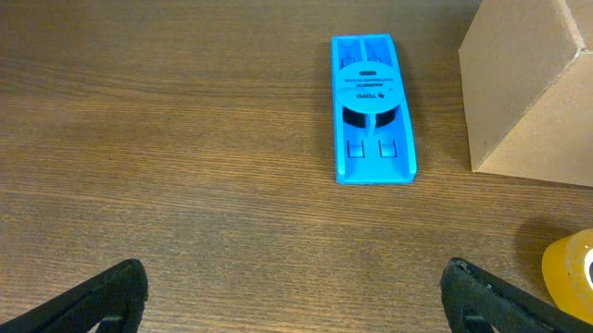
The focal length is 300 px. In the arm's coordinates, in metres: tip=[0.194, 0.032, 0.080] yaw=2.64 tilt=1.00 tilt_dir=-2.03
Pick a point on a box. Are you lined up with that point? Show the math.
Box: pixel (525, 51)
Spot straight below the gripper: (306, 307)
Offset right in the image ≈ 0.128 m
Offset up in the image ≈ 0.124 m
Image right, in the arm's axes = (cos(yaw), sin(yaw)) = (cos(2.64), sin(2.64)) = (-0.877, 0.481)
Image up, in the arm's axes = (-sin(yaw), cos(yaw)) = (-0.481, -0.877)
Move = offset right × image right + offset up × image up = 0.128 × (-0.877, 0.481) + 0.124 × (-0.481, -0.877) = (-0.172, -0.047) m
New position = tip + move = (0.194, 0.032) + (-0.172, -0.047) = (0.022, -0.015) m
Length of the move = √((-0.172)² + (-0.047)²) = 0.178 m
Lined up (within 0.02 m)? 0.178 ≥ 0.02, so no
